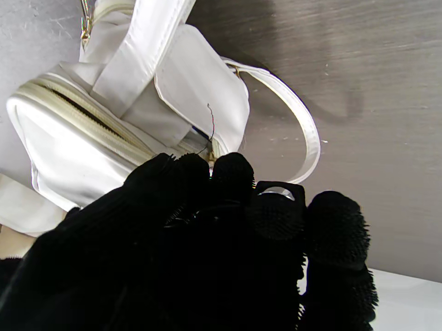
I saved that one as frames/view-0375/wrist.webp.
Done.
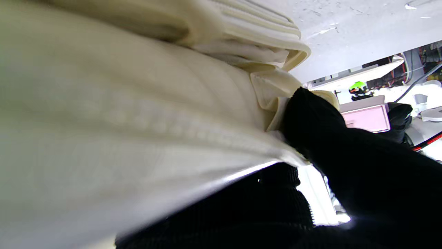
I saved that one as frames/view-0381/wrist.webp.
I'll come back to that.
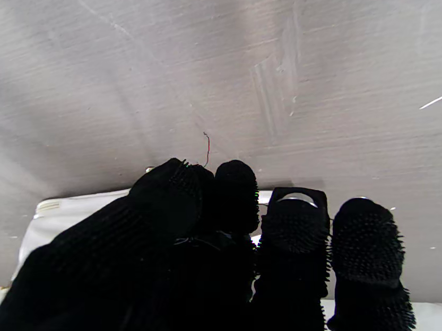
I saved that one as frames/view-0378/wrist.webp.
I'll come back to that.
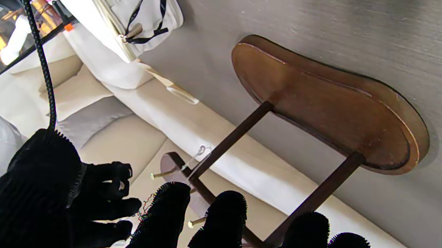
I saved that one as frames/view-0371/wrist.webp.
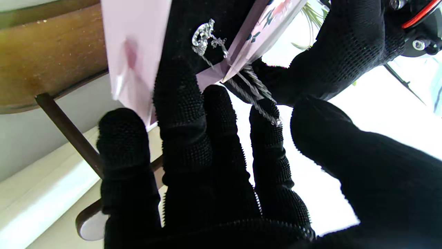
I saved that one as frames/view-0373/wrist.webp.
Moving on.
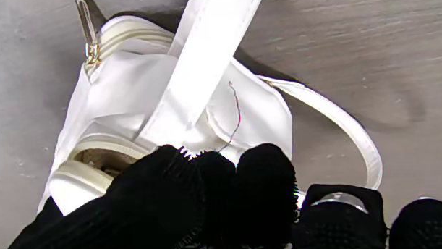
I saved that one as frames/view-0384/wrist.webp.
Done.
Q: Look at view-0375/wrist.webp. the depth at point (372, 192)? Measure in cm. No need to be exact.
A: The range from the camera to point (372, 192) is 26 cm.
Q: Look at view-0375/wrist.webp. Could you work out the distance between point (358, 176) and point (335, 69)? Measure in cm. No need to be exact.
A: The distance of point (358, 176) from point (335, 69) is about 12 cm.
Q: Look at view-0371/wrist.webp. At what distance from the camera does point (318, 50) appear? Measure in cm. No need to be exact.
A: The distance between the lens and point (318, 50) is 27 cm.
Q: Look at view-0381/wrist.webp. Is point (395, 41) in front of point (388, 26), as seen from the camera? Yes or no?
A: No
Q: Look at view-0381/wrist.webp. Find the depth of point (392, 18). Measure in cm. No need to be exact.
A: Measured from the camera, point (392, 18) is 33 cm away.
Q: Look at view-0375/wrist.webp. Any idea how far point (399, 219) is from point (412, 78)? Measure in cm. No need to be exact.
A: Measured in 3D, the distance from point (399, 219) to point (412, 78) is 19 cm.
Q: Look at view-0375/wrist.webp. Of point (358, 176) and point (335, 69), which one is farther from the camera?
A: Ranking point (335, 69) and point (358, 176) by depth, the farther comes out as point (358, 176).
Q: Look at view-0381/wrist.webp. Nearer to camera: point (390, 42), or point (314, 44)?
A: For point (390, 42) versus point (314, 44), closer to the camera is point (314, 44).
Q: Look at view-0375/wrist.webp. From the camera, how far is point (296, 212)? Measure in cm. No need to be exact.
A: The scene depth at point (296, 212) is 10 cm.
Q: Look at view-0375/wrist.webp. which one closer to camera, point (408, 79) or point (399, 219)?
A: Depth-wise, of point (408, 79) and point (399, 219), the nearer is point (408, 79).
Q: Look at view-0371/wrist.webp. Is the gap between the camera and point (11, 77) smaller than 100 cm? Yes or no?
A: Yes
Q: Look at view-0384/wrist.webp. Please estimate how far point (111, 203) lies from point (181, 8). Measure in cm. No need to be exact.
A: Between point (111, 203) and point (181, 8), the distance is 16 cm.
